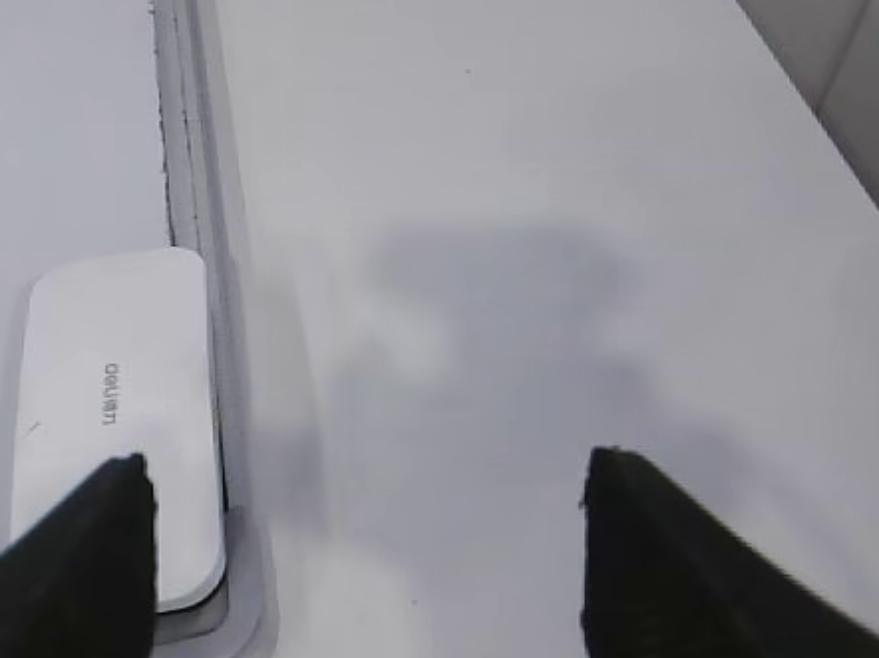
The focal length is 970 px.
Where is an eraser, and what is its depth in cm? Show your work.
Position in the image: (116, 416)
Opposite edges: (14, 441), (215, 428)
Apparent size = √((215 - 14)² + (441 - 428)²) = 201 px
Physical size ≈ 6.2 cm
Depth = focal length × physical size / apparent size = 970 × 6.2 / 201 = 29.9 cm
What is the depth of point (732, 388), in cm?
36.0
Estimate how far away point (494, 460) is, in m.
0.343
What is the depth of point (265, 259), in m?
0.397
